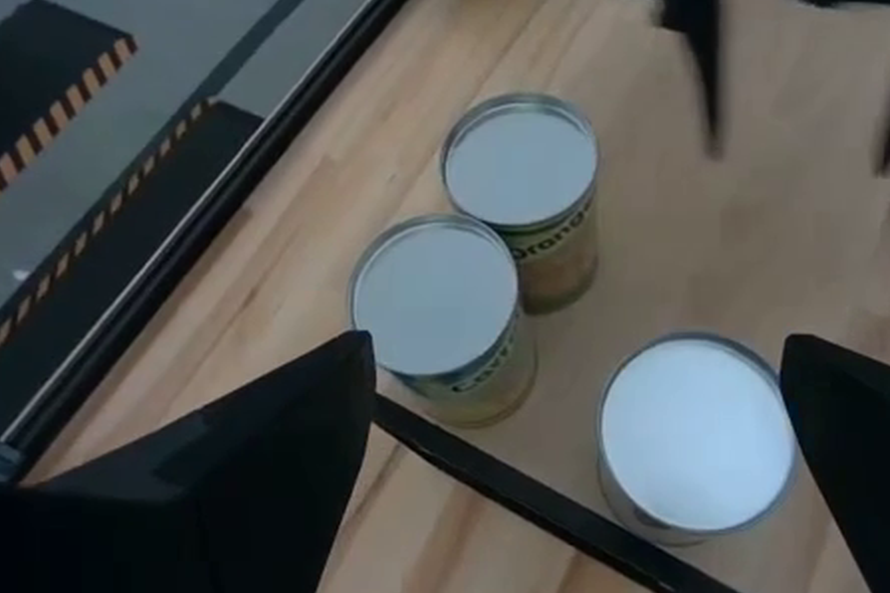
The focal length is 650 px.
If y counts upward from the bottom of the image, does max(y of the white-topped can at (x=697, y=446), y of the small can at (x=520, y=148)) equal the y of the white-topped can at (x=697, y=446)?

no

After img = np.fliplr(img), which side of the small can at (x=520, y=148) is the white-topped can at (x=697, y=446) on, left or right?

left

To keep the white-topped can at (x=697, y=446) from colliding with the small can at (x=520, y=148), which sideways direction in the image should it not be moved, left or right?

left

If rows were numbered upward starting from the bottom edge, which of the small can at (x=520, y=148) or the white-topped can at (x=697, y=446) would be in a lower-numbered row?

the white-topped can

